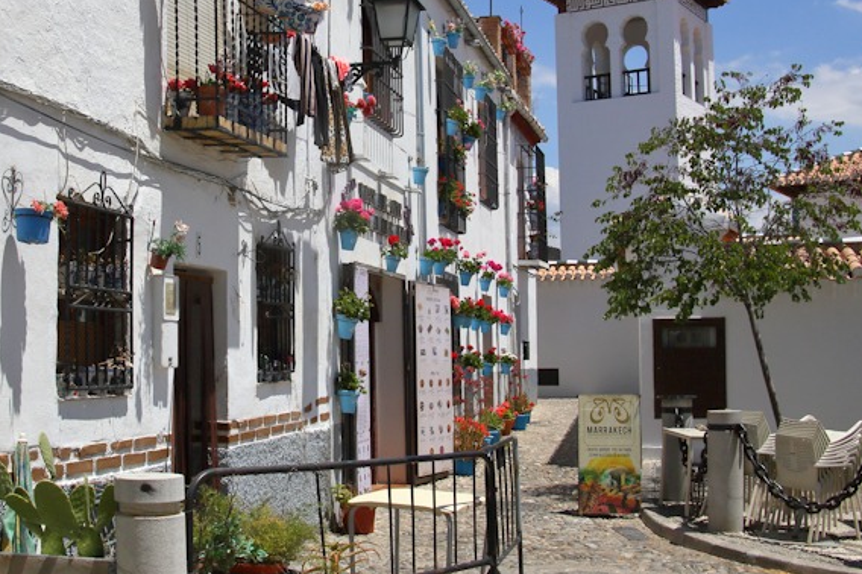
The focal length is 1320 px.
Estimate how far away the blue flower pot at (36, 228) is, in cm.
691.4
